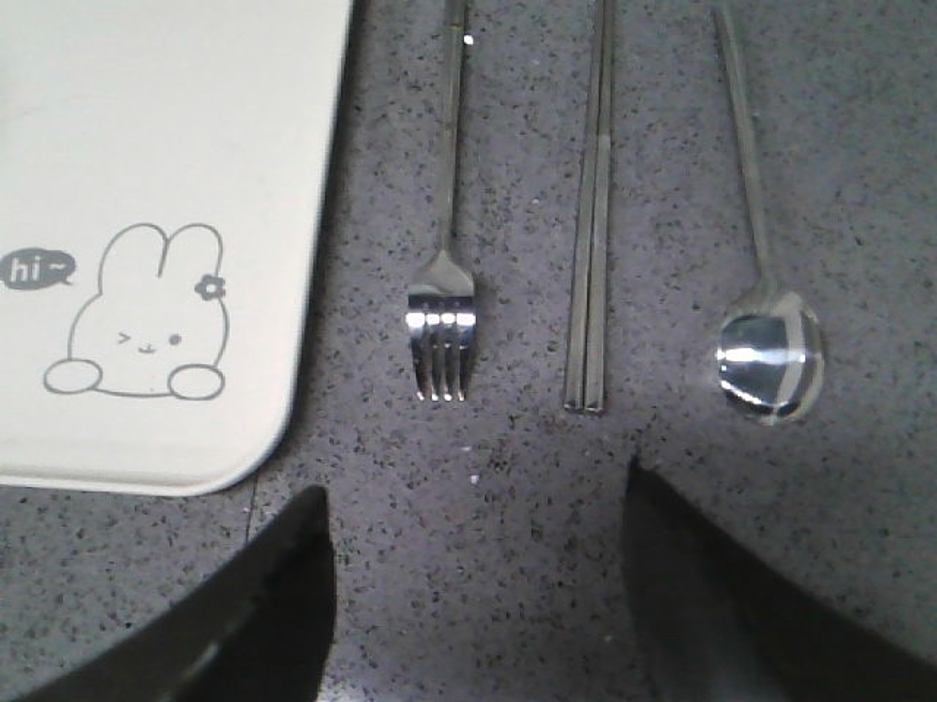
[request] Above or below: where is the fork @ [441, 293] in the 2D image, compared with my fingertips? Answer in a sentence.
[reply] In the 2D image, the fork @ [441, 293] is above the fingertips.
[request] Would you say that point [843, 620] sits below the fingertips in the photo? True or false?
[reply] True.
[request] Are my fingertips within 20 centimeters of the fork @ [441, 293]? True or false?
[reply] True
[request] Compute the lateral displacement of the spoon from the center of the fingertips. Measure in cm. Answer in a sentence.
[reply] The lateral offset of the spoon from the gripper fingertips is 10.4 centimeters to the right.
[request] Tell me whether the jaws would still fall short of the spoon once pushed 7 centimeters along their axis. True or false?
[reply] True
